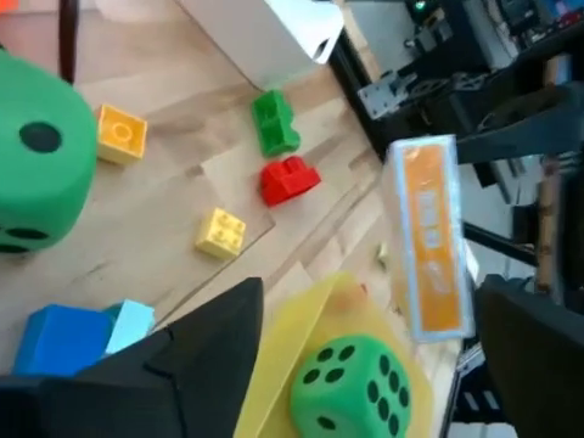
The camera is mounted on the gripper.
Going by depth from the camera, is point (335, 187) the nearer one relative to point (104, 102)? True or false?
False
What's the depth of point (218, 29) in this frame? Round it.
41 centimetres
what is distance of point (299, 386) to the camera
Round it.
34 centimetres
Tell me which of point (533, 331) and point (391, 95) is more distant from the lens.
Point (391, 95)
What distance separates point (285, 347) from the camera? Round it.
31 centimetres
